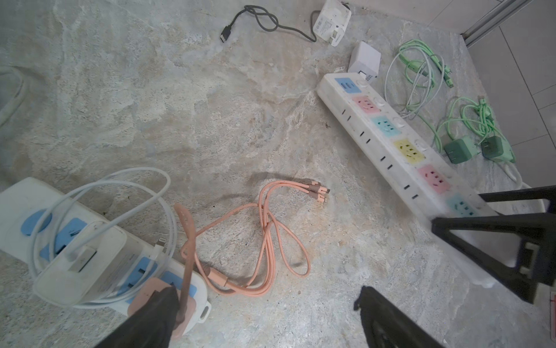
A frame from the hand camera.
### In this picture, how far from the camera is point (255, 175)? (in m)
Roughly 0.263 m.

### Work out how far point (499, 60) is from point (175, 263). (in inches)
Roughly 34.8 in.

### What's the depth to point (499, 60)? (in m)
Roughly 0.529 m.

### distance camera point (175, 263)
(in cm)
Roughly 19.1 cm.

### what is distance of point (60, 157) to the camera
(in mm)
Roughly 204 mm.

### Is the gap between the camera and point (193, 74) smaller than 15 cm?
No.

